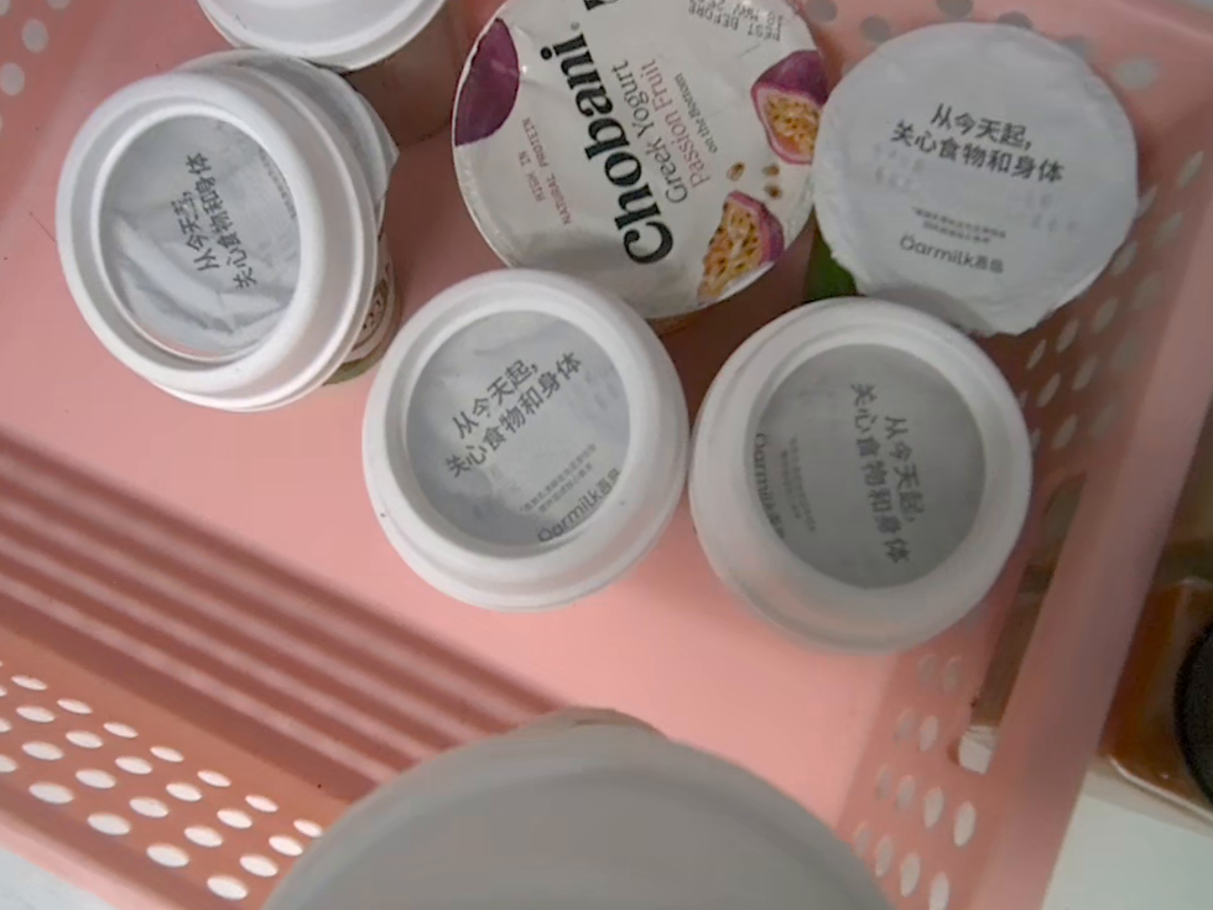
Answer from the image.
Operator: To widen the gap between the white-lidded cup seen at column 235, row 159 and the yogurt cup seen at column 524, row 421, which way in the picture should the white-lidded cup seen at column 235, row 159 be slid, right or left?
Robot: left
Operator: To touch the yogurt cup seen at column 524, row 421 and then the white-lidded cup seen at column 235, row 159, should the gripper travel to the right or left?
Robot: left
